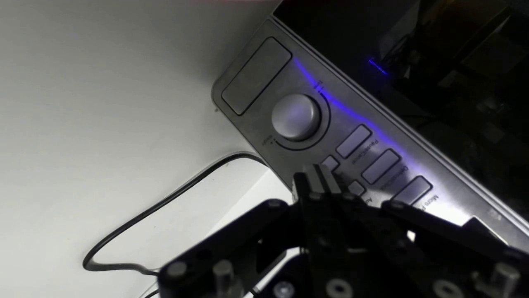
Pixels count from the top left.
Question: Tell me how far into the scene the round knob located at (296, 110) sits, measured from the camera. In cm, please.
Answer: 18.6

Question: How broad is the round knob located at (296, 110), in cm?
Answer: 3.1

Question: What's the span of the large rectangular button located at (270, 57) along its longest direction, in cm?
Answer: 5.9

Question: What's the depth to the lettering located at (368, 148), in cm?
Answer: 17.2

